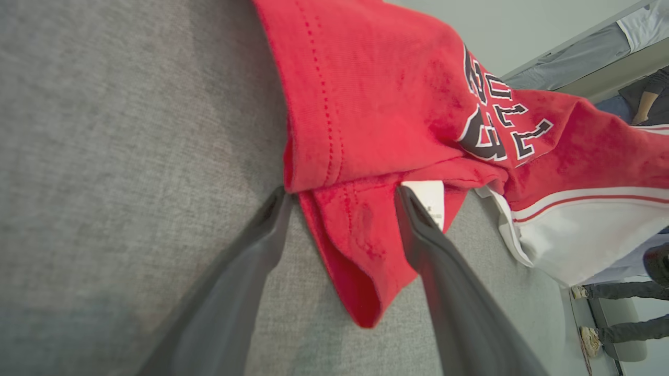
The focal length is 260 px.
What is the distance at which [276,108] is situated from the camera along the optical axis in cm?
10.1

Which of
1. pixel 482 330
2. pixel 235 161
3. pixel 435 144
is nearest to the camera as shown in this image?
pixel 482 330

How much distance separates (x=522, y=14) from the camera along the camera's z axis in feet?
1.876

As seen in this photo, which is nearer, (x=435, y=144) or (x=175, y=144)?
(x=175, y=144)

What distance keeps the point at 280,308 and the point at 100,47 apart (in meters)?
0.095

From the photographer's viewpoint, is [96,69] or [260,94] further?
[260,94]

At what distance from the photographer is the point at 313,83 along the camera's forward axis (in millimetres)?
82

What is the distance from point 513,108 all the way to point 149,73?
10.96 inches

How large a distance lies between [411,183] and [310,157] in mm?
67

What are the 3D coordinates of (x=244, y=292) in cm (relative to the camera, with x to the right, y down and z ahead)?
(-2.4, 2.9, 6.6)

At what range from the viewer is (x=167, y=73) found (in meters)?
0.077

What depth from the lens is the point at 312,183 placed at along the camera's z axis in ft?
0.305

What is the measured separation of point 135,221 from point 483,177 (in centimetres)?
19.9

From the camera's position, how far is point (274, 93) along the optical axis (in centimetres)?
10.2

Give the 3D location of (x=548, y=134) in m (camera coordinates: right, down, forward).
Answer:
(0.194, -0.043, 0.226)

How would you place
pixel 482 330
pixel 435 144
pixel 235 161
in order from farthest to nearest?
1. pixel 435 144
2. pixel 235 161
3. pixel 482 330

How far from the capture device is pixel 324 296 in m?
0.100

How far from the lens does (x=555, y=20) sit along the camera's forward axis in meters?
0.568

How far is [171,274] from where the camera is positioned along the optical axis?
6.8cm

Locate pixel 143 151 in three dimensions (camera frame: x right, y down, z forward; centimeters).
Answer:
(-5.2, -0.8, 6.9)

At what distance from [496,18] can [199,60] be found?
74.9cm

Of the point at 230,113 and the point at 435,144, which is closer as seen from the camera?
the point at 230,113

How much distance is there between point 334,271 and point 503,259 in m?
0.221
